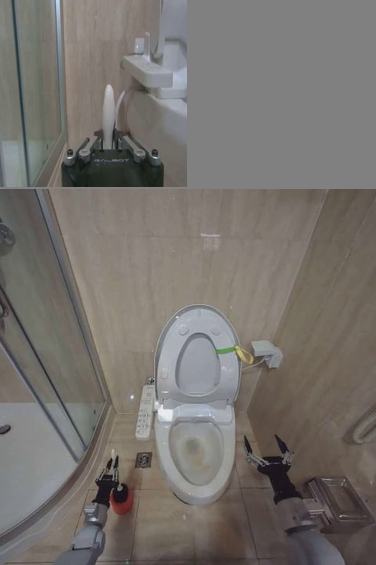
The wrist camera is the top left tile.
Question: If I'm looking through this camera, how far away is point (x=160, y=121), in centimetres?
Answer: 34.2 centimetres.

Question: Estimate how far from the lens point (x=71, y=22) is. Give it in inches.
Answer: 30.2 inches.

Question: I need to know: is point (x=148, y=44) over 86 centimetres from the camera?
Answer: No.

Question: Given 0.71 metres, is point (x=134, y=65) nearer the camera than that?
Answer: Yes.

